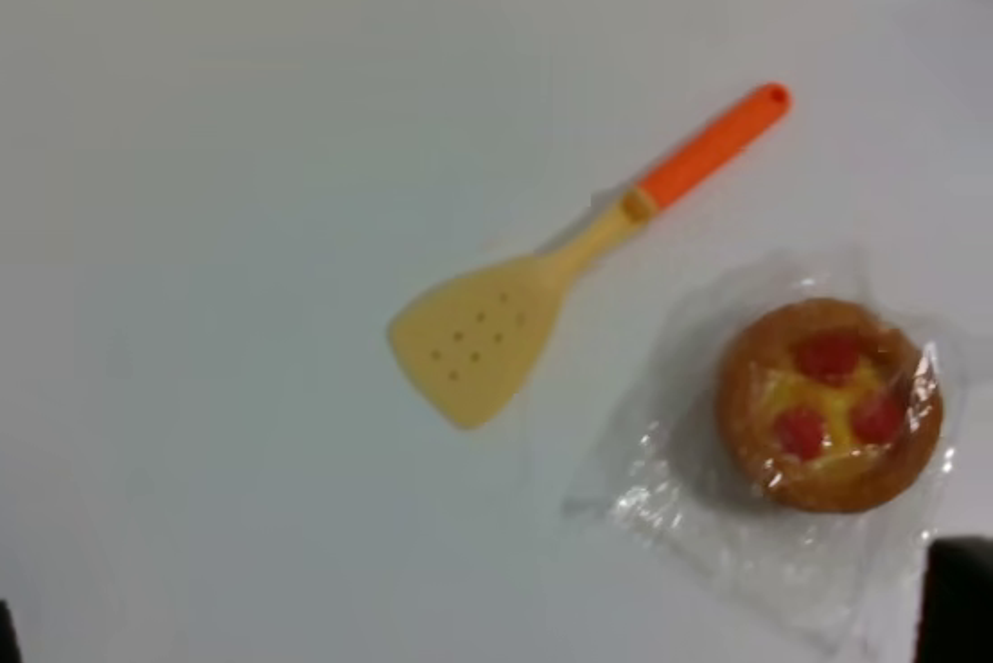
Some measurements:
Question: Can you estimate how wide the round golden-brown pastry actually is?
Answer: 7.4 centimeters

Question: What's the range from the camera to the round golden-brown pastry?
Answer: 36.9 centimeters

